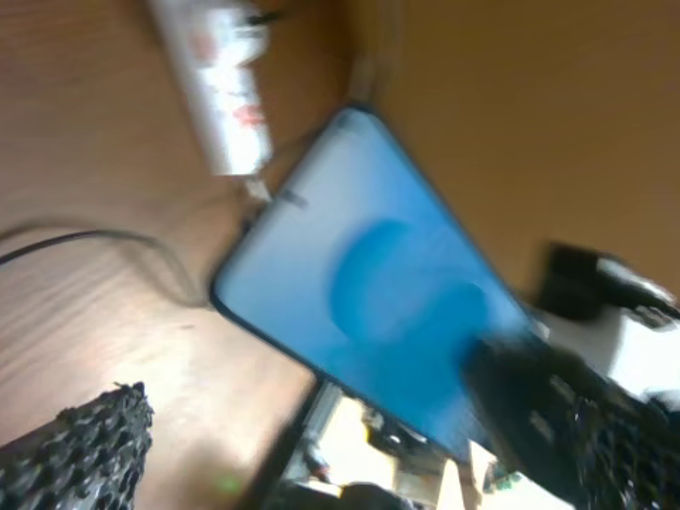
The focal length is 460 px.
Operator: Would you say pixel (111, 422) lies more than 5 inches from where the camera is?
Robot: No.
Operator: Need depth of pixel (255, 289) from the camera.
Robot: 5.3 inches.
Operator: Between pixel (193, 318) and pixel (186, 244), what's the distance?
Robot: 2.7 inches.
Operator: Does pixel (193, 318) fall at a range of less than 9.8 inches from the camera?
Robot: No.
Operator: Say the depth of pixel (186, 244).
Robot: 16.9 inches.
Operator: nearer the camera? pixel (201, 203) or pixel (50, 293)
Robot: Pixel (50, 293).
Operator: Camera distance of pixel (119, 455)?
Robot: 3.3 inches.
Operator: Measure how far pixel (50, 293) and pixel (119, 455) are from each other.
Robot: 11.0 inches.
